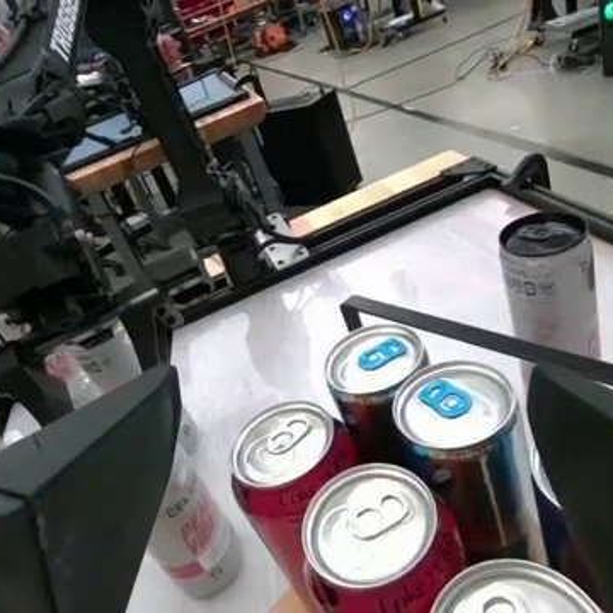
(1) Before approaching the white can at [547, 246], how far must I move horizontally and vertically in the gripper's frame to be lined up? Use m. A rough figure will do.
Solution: 0.14 metres right and 0.03 metres down
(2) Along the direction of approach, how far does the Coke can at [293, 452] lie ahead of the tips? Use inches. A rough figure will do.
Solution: about 5 inches
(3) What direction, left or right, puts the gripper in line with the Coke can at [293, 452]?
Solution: left
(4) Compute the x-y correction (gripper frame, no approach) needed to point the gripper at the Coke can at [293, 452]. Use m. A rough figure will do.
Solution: 0.02 metres left and 0.10 metres down
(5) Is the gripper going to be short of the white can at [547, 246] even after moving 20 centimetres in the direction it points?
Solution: yes
